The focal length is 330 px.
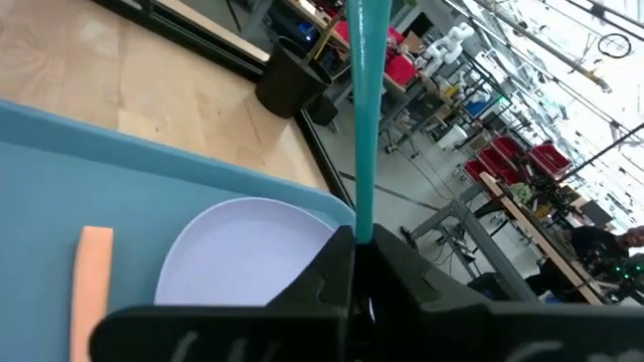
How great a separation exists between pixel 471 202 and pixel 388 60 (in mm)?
1339

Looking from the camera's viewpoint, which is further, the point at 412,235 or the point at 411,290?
the point at 412,235

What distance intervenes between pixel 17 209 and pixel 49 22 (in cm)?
23.8

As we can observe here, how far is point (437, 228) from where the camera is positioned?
2.464 meters

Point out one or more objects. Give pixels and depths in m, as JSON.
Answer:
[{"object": "bowl", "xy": [247, 255], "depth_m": 0.287}]

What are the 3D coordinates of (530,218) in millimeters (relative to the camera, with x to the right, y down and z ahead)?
(1293, 224, 2017)

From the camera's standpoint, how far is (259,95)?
0.533 metres

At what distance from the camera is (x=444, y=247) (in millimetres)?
2581

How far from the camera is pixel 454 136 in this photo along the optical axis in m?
4.743

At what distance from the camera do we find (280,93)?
0.516 meters

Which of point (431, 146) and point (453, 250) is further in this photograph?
point (431, 146)

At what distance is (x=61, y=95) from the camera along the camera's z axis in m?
0.278

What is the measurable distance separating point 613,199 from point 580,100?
49.25 inches

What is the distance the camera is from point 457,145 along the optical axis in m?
4.767

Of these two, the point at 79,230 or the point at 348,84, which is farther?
the point at 348,84

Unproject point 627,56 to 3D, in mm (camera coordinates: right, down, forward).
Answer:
(2976, -1233, 3170)

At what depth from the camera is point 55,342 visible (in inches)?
6.64

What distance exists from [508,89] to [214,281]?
5155 millimetres
